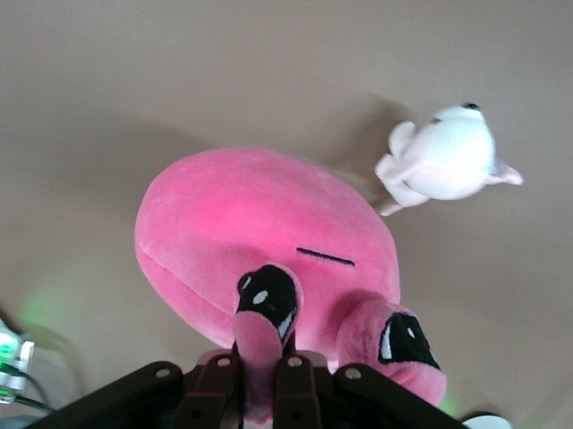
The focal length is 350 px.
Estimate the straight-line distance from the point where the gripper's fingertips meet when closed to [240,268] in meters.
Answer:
0.04

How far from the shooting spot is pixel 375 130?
525mm

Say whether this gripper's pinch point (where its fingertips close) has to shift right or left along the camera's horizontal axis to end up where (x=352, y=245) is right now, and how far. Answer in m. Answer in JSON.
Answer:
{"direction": "right", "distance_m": 0.046}

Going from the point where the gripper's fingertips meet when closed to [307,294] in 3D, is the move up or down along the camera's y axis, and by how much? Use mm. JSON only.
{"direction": "up", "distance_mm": 23}

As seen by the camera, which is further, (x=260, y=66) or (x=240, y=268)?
(x=260, y=66)

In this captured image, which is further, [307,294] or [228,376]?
[307,294]

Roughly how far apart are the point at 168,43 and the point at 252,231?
1.312ft

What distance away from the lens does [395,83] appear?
0.50 meters

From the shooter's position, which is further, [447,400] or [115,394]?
[447,400]

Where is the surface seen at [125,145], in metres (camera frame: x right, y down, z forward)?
(-0.242, -0.109, 0.511)

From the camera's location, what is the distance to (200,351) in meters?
0.65

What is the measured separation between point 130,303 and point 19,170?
271 mm

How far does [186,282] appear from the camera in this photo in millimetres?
190

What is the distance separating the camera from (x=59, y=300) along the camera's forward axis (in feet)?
1.96

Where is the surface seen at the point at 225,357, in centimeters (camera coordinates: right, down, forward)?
(-2.3, 4.9, 12.2)

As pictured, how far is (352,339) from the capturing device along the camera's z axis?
0.17 metres

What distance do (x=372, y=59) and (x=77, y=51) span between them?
40.5cm

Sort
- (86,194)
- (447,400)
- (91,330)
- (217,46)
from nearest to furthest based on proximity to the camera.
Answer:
(217,46) < (86,194) < (91,330) < (447,400)

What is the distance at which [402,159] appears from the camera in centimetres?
42.4

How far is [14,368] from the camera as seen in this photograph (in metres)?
0.62

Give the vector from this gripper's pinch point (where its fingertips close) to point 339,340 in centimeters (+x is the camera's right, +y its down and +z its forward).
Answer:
(3.6, 0.0, 1.1)

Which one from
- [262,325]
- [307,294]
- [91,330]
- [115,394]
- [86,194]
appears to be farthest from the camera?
[91,330]

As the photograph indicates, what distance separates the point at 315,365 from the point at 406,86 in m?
0.48

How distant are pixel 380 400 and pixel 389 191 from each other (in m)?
0.49

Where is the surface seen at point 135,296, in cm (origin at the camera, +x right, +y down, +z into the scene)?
(-26.8, 13.6, 60.3)

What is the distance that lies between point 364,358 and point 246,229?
0.09 meters

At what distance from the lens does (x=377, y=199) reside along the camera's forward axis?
0.56 metres
